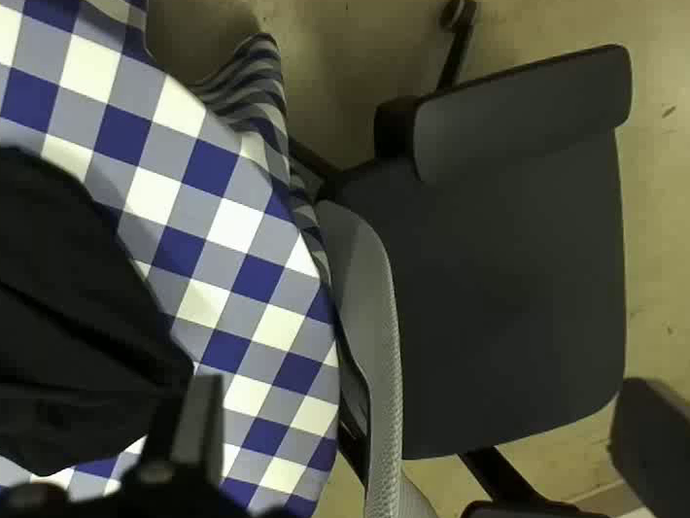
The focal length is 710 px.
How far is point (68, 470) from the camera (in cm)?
77.1
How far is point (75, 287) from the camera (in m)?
0.592
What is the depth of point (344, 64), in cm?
133.5
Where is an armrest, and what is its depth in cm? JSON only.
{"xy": [520, 113], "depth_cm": 82.1}
